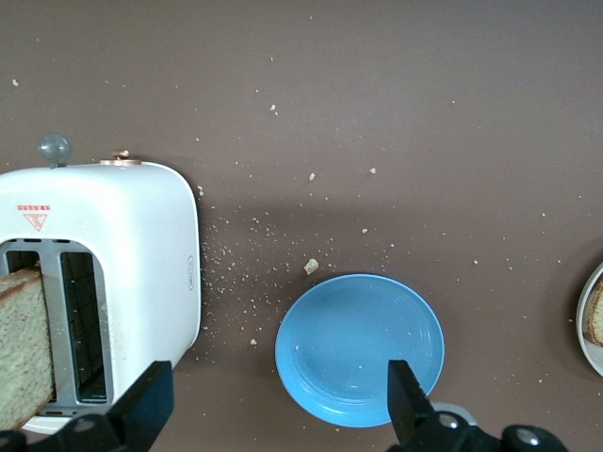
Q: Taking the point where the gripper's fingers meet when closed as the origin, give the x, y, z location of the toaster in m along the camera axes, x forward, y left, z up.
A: 0.103, 0.134, 0.063
